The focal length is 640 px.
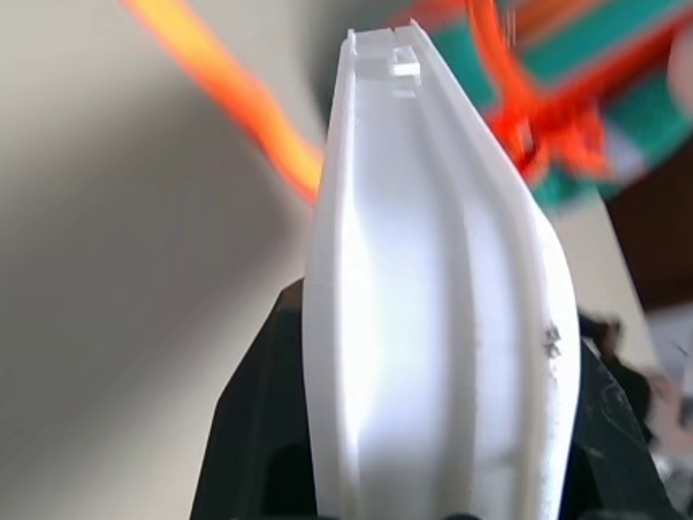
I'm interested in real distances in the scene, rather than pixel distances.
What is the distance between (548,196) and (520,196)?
0.974ft

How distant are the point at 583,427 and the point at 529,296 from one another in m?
0.019

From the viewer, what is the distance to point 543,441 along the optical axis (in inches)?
2.91

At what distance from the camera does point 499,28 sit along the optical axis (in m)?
0.280

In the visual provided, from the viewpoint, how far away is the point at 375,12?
42.0 cm

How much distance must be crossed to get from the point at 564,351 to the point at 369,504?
0.096ft

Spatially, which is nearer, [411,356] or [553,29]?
[411,356]

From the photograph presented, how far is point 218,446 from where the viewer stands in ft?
0.264

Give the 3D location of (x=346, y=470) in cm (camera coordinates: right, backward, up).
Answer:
(0.0, -7.4, -2.5)

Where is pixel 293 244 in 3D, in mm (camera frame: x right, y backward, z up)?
(-24, -288, 7)

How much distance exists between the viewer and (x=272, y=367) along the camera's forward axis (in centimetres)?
9.0

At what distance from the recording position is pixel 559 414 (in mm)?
74

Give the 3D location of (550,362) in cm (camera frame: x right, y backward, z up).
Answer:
(2.4, -7.5, -1.2)

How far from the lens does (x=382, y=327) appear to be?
0.080 metres

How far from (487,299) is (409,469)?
2.2cm

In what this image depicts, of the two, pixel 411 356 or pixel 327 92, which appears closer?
pixel 411 356

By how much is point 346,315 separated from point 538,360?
0.024 m

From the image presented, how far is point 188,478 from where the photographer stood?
0.210 m

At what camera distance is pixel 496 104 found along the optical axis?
0.293 meters
